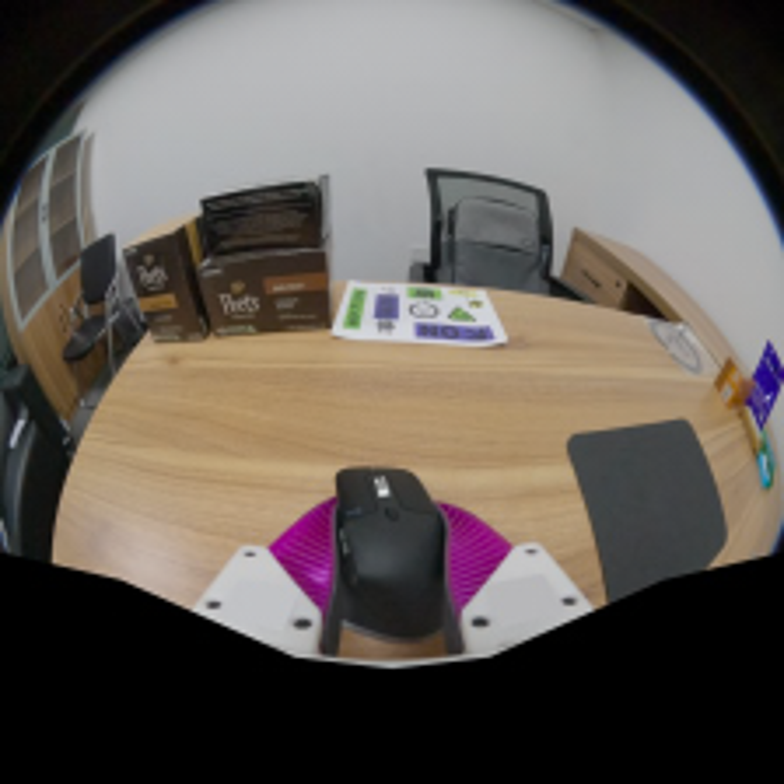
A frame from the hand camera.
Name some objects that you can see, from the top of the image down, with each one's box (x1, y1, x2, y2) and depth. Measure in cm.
1. black mesh office chair: [410, 168, 581, 301], 70.7 cm
2. brown coffee box: [122, 217, 210, 343], 23.9 cm
3. wooden drawer cabinet: [564, 238, 630, 308], 95.8 cm
4. brown coffee box: [200, 245, 329, 336], 29.4 cm
5. white sticker sheet: [332, 280, 508, 346], 37.2 cm

